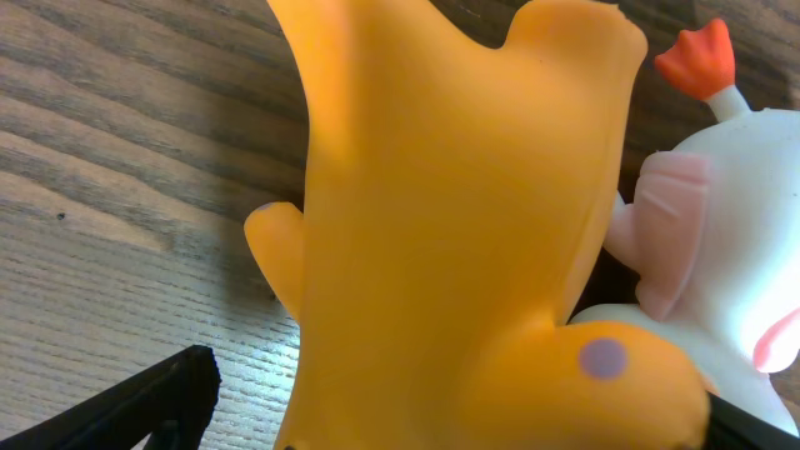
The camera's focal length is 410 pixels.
the white toy @ (738, 250) offset left or right of the jaws ... right by 7.5 cm
fingers to the white toy @ (738, 250) forward along the gripper's axis ... 0.7 cm
